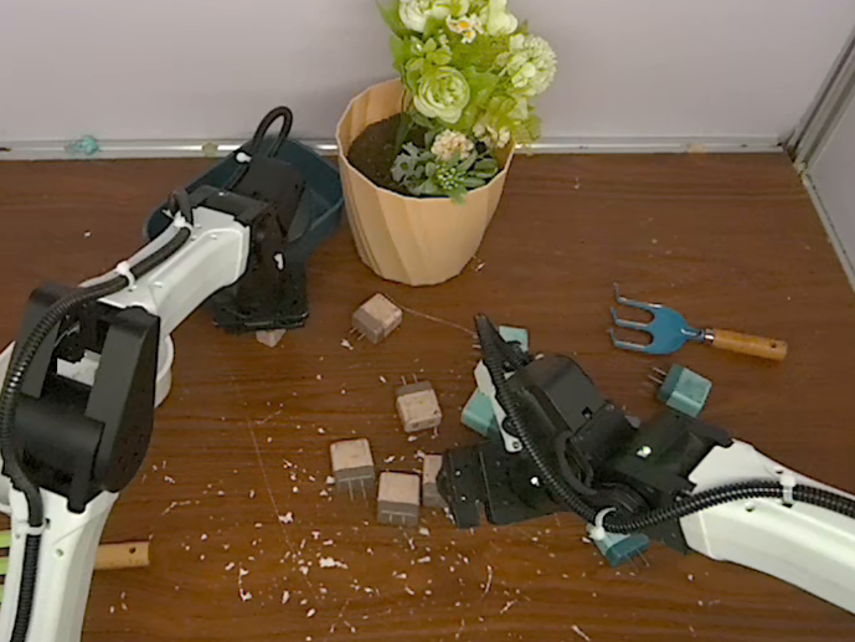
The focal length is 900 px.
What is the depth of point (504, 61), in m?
0.92
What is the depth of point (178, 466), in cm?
94.7
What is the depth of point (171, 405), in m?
0.99
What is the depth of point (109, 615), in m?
0.85
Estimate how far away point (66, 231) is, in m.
1.16
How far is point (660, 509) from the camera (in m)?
0.58
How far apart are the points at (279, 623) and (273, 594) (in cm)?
2.7
